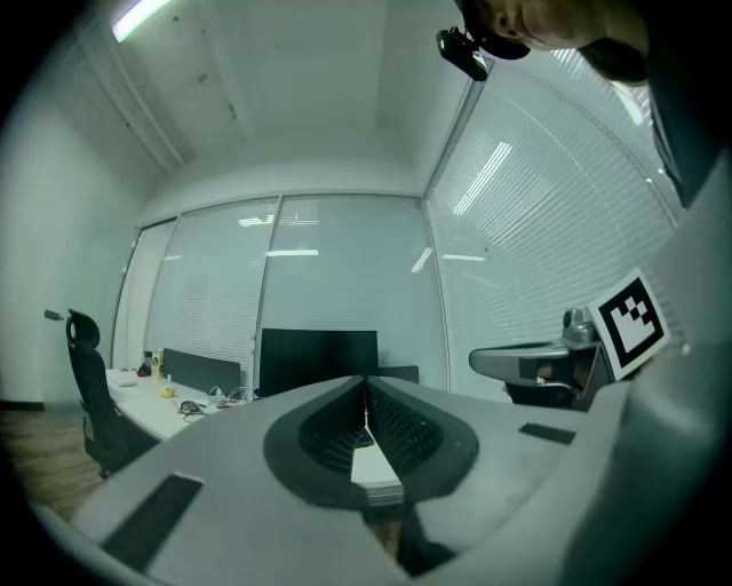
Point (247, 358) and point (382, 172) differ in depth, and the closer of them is point (247, 358).
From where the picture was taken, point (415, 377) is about 95 cm away.
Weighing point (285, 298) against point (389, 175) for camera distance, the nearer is point (285, 298).
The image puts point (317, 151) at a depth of 159 cm.
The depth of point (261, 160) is 151 cm.
